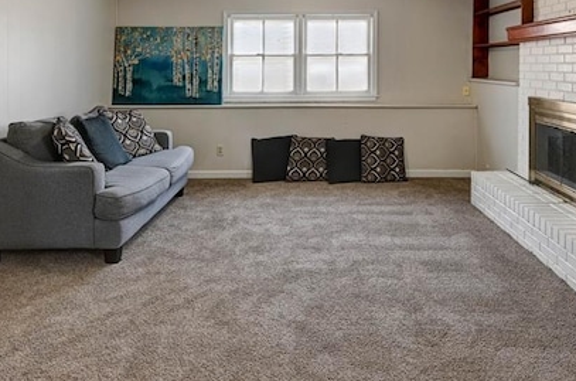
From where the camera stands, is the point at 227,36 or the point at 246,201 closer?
the point at 246,201

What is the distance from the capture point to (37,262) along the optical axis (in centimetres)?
420

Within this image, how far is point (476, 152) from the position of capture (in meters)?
7.33

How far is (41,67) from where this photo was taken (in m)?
5.36

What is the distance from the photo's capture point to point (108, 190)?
4.18 m

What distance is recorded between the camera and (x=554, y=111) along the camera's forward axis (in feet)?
15.7

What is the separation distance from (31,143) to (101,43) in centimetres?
283

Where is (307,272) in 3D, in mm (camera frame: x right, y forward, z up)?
(121, 3920, -490)

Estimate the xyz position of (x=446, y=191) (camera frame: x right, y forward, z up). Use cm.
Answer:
(158, 643, -1)

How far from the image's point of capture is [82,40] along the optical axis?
6.33 meters

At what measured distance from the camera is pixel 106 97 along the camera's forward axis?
7194 mm

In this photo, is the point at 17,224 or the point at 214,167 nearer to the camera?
the point at 17,224

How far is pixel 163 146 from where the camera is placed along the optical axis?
252 inches

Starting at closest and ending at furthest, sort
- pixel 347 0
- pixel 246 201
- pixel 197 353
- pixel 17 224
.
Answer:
pixel 197 353, pixel 17 224, pixel 246 201, pixel 347 0

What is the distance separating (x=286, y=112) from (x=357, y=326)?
179 inches

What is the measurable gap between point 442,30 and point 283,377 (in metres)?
5.58

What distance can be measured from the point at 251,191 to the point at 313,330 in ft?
11.9

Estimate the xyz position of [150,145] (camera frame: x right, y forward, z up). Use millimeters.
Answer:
(-1269, 6080, 422)

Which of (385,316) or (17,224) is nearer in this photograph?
(385,316)

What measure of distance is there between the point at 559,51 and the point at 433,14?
8.95 feet

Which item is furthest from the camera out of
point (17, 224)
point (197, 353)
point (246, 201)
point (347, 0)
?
point (347, 0)

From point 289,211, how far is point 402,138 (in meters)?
2.24

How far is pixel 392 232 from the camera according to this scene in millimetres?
4847
